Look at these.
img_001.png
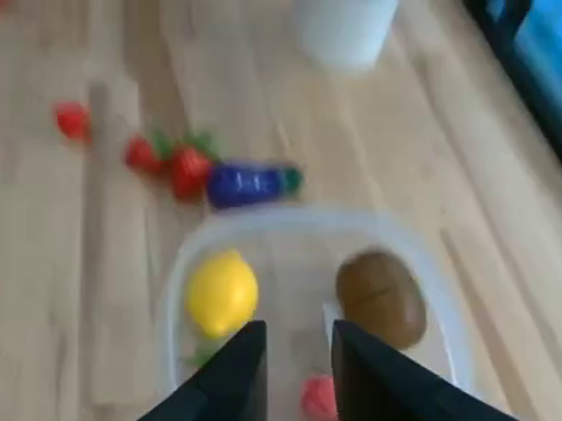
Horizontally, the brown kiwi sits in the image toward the right.
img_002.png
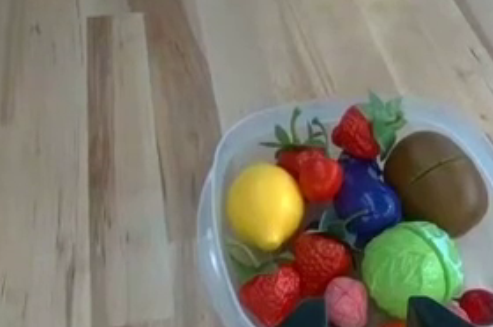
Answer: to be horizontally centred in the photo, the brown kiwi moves left.
